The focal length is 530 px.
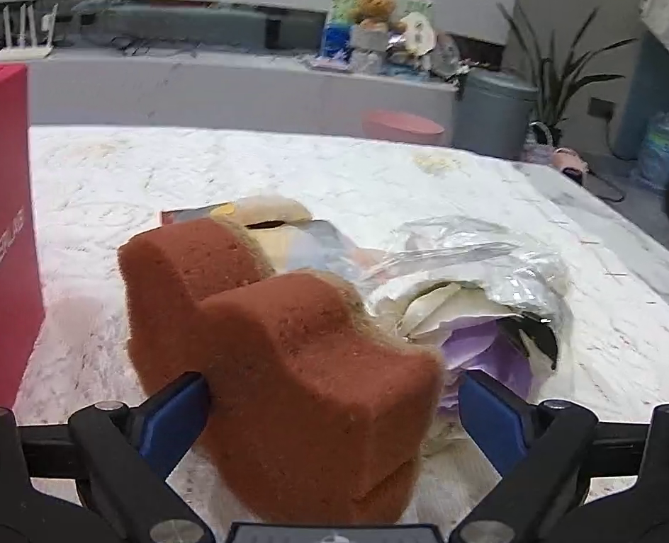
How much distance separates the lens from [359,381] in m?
0.11

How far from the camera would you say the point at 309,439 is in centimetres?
11.3

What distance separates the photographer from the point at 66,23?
146.6 centimetres

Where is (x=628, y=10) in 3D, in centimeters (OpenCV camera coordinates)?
(129.0, -113.3, 186.3)

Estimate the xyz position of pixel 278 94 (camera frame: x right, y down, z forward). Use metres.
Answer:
(-0.167, -0.531, 1.536)

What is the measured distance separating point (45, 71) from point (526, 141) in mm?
1541

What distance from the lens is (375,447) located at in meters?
0.11

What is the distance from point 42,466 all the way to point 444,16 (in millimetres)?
1983

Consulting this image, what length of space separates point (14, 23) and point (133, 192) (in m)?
1.58

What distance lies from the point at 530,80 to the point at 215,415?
7.009ft

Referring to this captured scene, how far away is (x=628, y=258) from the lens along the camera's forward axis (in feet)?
1.28

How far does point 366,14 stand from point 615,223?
1.43 metres

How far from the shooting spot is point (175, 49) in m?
1.55

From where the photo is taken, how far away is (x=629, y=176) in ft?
7.36

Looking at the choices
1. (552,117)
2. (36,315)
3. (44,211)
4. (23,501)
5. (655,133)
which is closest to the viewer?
(23,501)

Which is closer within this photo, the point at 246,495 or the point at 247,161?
the point at 246,495

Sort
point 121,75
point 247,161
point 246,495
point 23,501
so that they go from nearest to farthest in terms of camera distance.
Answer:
point 23,501
point 246,495
point 247,161
point 121,75

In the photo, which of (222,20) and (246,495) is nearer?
(246,495)

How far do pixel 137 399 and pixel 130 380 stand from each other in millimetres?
11

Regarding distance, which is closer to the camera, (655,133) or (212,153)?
(212,153)

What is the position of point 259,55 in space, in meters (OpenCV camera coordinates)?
(-0.246, -0.708, 1.639)

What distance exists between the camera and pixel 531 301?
163 mm

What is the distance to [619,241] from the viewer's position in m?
0.42
